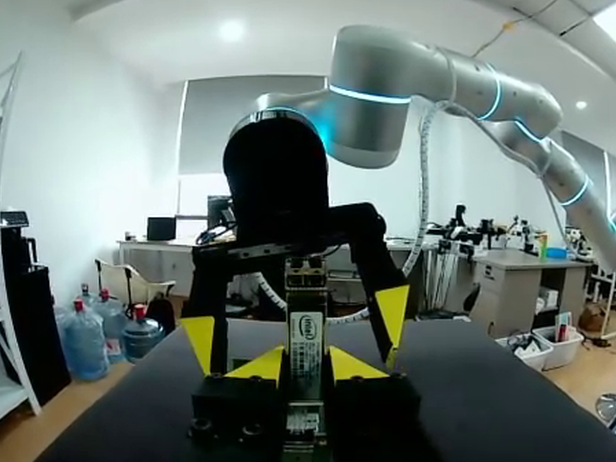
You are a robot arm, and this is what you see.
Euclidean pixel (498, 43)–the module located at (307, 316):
2.71 m
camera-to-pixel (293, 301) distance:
0.11 m
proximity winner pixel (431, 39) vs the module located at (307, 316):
the module located at (307, 316)
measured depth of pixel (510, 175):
2.72 m
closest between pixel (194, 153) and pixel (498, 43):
pixel (498, 43)
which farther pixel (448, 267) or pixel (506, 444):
pixel (448, 267)
